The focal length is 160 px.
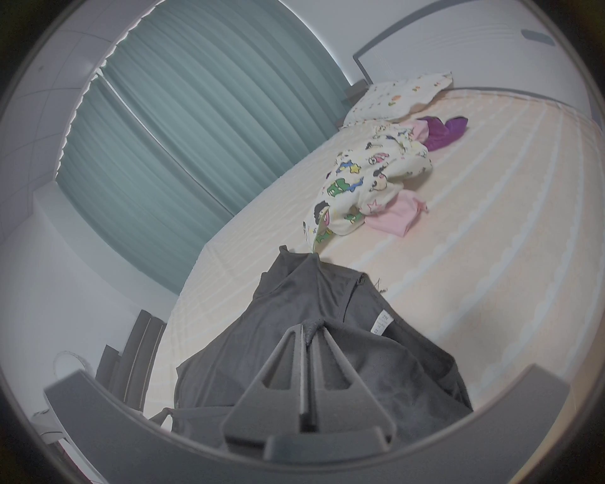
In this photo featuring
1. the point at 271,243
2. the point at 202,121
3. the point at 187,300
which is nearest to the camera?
the point at 271,243

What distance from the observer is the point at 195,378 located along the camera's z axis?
282 millimetres

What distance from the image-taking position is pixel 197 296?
2.144 ft

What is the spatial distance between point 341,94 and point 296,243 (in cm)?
167.6

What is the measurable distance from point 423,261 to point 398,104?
29.14 inches

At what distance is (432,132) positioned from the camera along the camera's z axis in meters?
0.31

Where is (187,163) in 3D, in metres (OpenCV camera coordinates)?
(-1.069, -0.737, 1.242)

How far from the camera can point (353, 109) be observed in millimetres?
912

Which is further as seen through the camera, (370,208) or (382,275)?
(370,208)

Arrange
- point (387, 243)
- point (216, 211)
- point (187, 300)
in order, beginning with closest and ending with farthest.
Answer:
point (387, 243), point (187, 300), point (216, 211)

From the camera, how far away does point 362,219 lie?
1.009ft

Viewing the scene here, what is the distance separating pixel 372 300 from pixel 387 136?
15.70 inches

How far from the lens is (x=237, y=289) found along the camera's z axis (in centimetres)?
45.5

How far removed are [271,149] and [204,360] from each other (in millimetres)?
1551

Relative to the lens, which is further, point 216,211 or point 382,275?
point 216,211

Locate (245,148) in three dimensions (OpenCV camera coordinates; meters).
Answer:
(-0.506, -0.848, 1.307)

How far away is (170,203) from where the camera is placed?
4.652 ft

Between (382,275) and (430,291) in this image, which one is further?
(382,275)

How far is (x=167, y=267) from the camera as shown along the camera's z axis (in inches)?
72.13

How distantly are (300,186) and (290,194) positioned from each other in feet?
0.19

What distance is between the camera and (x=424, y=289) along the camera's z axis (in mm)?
172

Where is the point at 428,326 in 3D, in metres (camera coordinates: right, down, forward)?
(0.143, 0.095, 0.143)

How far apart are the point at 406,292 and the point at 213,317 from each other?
0.51 meters
